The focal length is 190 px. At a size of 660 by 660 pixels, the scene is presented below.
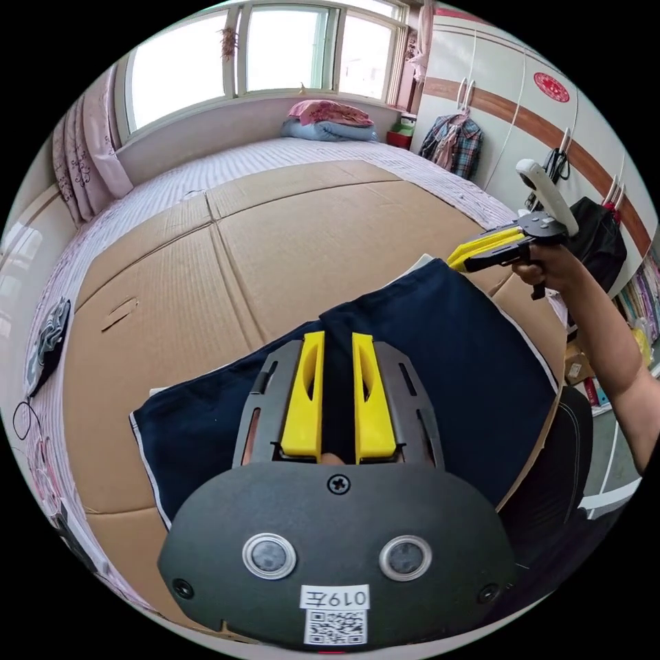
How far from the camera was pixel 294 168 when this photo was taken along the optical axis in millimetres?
917

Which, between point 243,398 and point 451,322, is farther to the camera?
point 451,322

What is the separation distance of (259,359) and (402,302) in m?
0.324

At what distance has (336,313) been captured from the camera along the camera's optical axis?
0.380 meters

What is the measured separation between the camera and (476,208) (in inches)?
40.05

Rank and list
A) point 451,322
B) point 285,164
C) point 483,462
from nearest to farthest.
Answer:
point 483,462 < point 451,322 < point 285,164

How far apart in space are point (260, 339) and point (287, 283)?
0.542ft

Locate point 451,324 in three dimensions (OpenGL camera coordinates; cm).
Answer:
(27.7, 2.4, -40.4)

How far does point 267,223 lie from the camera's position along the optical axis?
60.9 cm

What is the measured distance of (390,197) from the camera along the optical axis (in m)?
0.789

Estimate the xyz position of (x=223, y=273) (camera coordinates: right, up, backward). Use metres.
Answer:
(-0.307, 0.174, -0.481)

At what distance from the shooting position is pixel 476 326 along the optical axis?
1.337 ft

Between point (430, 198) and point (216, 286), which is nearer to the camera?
point (216, 286)

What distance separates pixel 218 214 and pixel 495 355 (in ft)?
3.563

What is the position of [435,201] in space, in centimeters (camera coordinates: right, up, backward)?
(57.7, 75.0, -84.6)

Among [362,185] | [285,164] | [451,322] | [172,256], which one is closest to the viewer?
[451,322]

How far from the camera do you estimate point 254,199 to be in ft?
2.324

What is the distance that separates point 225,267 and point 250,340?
26.9 centimetres

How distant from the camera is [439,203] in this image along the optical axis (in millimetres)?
834

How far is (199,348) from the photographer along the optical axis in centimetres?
37.1

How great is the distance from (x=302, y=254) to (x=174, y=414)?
0.503 metres

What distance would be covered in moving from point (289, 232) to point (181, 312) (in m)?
0.410

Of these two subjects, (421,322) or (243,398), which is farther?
(421,322)
